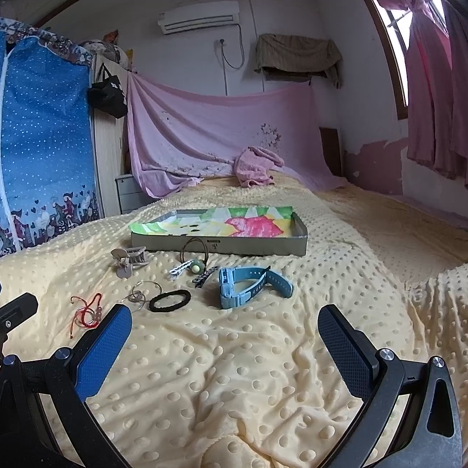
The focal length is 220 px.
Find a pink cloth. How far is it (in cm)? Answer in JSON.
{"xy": [185, 137], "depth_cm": 166.6}
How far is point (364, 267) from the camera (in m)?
0.308
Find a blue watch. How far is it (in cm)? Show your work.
Pixel: (232, 299)
Edges: (220, 288), (292, 283)
Apparent size = √((292 - 220)² + (288 - 283)²) = 72 px
Actual size ≈ 8.9 cm
Distance from the camera = focal length × actual size / apparent size = 220 × 8.9 / 72 = 27.2 cm
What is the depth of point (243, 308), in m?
0.252
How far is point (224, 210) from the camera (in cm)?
62.5
